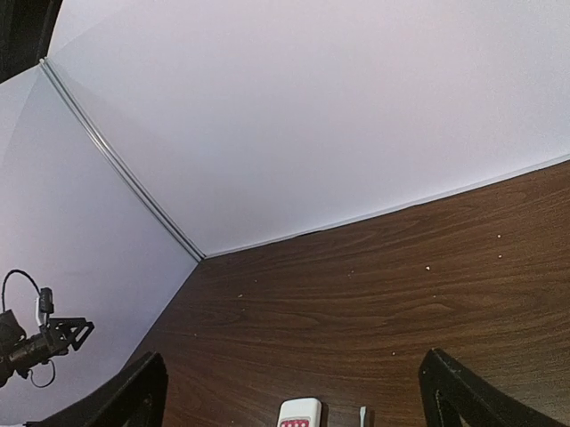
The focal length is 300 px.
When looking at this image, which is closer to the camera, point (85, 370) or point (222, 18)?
point (222, 18)

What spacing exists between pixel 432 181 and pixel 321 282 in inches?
10.93

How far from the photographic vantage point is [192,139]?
722 millimetres

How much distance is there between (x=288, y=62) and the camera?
503mm

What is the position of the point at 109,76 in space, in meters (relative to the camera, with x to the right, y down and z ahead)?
(-0.511, -0.384, 0.698)

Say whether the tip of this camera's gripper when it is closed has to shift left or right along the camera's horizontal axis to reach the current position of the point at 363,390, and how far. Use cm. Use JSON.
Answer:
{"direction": "right", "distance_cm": 8.6}

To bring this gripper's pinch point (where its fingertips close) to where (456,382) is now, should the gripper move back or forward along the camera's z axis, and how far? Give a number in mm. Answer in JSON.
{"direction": "back", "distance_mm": 24}

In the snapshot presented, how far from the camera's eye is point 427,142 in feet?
1.594

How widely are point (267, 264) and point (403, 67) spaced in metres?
0.504

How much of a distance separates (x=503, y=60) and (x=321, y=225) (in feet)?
1.650

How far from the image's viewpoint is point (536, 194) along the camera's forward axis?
350 mm

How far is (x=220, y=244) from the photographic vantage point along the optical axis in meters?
0.968

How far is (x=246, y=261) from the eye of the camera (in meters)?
0.777

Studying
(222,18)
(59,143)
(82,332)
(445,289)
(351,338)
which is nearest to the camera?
(445,289)

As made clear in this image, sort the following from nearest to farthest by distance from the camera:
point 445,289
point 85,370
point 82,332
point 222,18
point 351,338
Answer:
point 445,289 → point 351,338 → point 222,18 → point 82,332 → point 85,370

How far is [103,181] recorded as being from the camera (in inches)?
34.23

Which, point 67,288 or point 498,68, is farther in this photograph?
point 67,288

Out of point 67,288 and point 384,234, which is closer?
point 384,234

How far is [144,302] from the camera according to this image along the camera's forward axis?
34.51 inches

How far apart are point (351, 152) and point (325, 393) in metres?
0.422

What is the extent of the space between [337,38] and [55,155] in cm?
88.7

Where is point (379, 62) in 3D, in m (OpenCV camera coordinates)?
(0.148, -0.243, 0.438)

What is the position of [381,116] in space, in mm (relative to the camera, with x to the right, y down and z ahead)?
(162, -166, 497)

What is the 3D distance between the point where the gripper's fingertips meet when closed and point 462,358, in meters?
0.270

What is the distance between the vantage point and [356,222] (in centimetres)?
61.3

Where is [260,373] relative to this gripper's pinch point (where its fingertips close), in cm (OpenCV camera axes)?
(-4.6, 19.6, 33.0)

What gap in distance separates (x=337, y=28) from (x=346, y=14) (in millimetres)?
28
